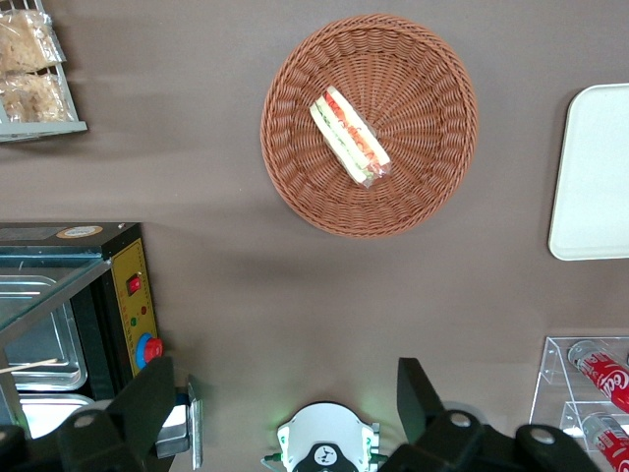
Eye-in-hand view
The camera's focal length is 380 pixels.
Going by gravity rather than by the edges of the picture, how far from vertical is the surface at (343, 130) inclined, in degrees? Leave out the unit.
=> 46
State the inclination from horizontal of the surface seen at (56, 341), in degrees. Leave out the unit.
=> 6
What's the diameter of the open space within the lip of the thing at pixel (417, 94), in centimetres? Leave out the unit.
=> 27.3
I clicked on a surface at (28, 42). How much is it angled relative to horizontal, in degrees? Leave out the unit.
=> 9
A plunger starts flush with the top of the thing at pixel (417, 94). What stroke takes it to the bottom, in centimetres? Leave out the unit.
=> 4.4
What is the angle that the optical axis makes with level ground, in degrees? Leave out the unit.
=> 71
